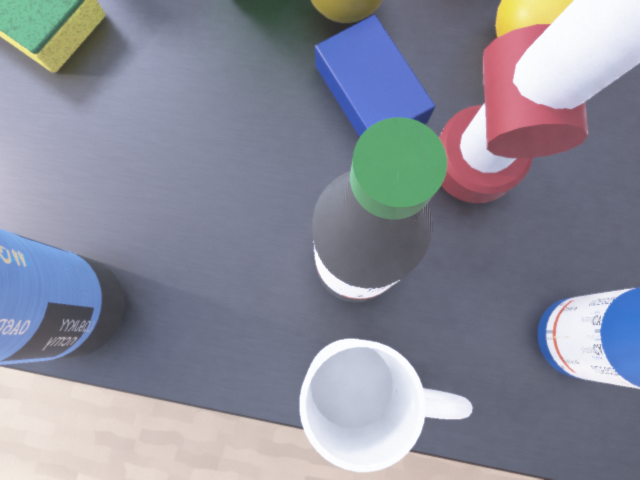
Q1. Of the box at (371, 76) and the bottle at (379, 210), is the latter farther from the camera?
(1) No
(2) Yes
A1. (1) No

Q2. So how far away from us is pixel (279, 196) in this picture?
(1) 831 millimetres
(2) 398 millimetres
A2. (2) 398 millimetres

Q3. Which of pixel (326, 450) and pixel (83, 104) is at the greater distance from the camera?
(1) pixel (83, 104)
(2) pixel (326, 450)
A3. (1) pixel (83, 104)

